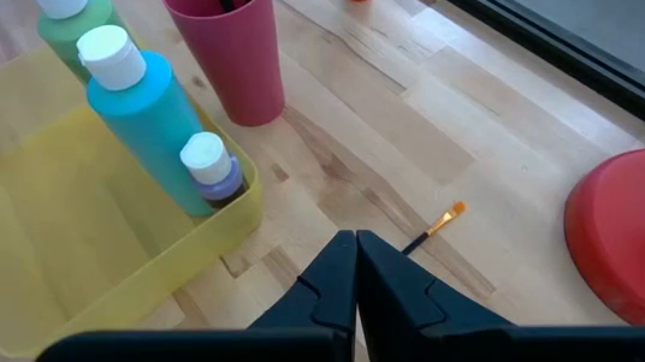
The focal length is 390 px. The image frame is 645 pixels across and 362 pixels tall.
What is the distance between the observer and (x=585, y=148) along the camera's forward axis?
333 millimetres

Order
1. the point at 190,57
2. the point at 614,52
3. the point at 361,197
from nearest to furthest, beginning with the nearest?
1. the point at 361,197
2. the point at 190,57
3. the point at 614,52

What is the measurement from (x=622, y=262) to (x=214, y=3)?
1.150ft

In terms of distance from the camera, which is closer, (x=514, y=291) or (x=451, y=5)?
(x=514, y=291)

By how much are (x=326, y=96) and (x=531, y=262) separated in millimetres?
228

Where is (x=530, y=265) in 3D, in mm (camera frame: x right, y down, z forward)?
(154, 62, 288)

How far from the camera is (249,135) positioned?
1.205ft

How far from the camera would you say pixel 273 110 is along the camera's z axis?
361 mm

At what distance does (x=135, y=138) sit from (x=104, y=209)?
0.144 meters

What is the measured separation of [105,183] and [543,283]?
14.56 inches

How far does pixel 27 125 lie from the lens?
1.264ft

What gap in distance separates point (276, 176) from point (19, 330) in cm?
20.5

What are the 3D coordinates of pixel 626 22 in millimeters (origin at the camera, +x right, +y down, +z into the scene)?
(1231, -643, 1569)

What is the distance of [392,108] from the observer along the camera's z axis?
0.370 meters

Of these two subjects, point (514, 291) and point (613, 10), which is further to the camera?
point (613, 10)

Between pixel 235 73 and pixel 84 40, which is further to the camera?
pixel 235 73

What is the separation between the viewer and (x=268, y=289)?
0.295 metres

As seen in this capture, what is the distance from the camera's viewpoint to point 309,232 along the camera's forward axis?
12.39 inches

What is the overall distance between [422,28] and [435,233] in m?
0.235

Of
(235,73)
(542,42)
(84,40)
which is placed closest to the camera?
(84,40)

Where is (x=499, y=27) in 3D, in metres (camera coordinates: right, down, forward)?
(0.184, -0.160, 0.405)

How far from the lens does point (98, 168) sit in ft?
1.186

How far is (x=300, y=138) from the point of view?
360mm
